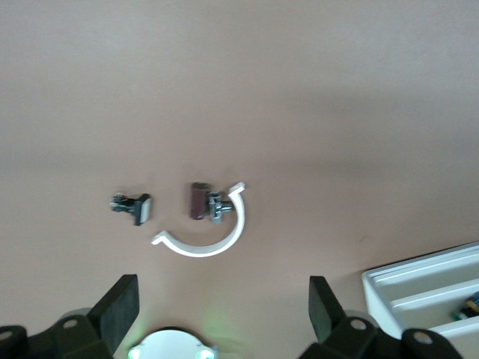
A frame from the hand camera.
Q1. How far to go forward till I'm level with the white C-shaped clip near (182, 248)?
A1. 37 centimeters

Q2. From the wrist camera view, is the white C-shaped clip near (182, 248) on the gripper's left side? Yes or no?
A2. yes

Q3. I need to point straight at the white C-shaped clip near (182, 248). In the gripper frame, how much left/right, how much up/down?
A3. left by 10 centimeters, down by 9 centimeters

